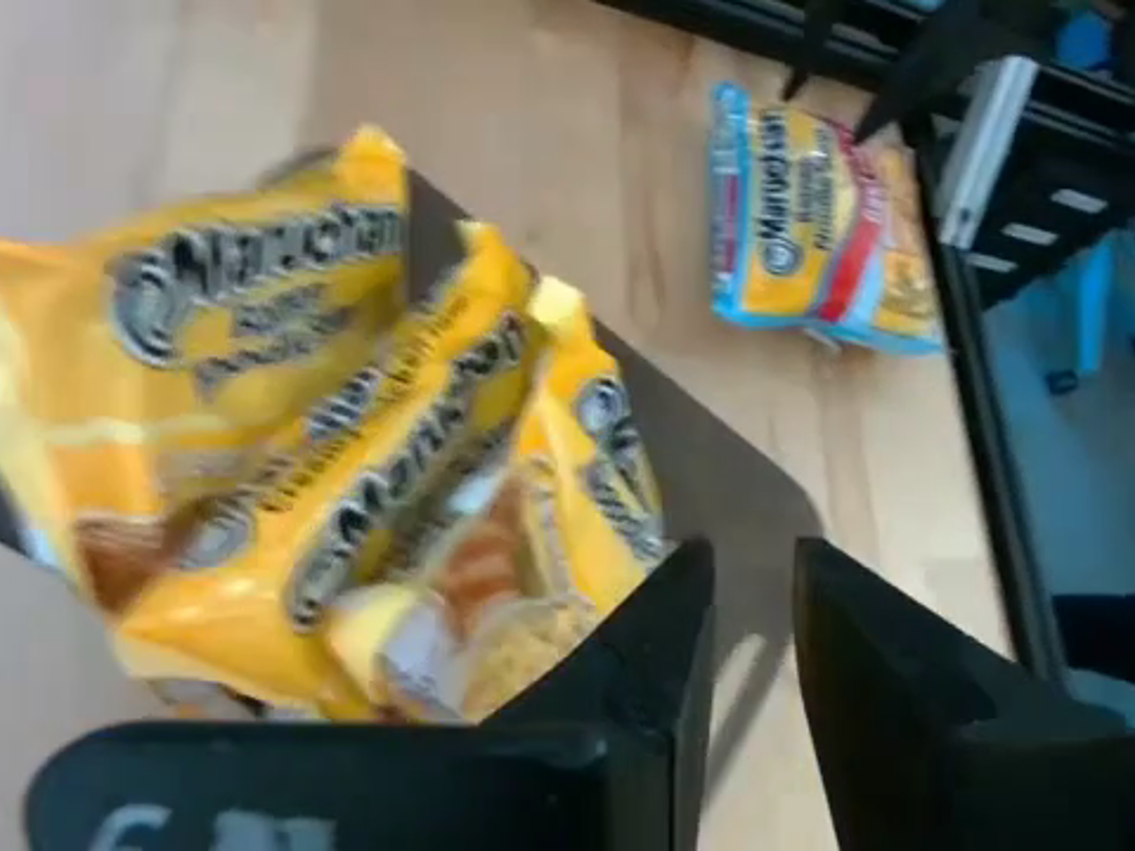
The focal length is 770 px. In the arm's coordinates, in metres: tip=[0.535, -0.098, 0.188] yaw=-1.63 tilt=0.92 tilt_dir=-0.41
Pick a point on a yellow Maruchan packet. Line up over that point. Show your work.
Yellow Maruchan packet: at (133, 346)
Going straight down, the gripper lands at: (488, 727)
Gap right in the picture ≈ -0.095 m
Gap up in the picture ≈ 0.042 m
Picture right, in the arm's axes = (cos(yaw), sin(yaw)) = (cos(-1.63), sin(-1.63)) = (-0.059, -0.998)
Picture up, in the arm's axes = (-sin(yaw), cos(yaw)) = (0.998, -0.059)
Move = gap right × picture right + gap up × picture up = -0.095 × (-0.059, -0.998) + 0.042 × (0.998, -0.059) = (0.048, 0.092) m
New position = tip + move = (0.535, -0.098) + (0.048, 0.092) = (0.583, -0.006) m
Length of the move = √(0.048² + 0.092²) = 0.104 m
Lined up before moving (within 0.02 m)? 0.104 ≥ 0.02, so no
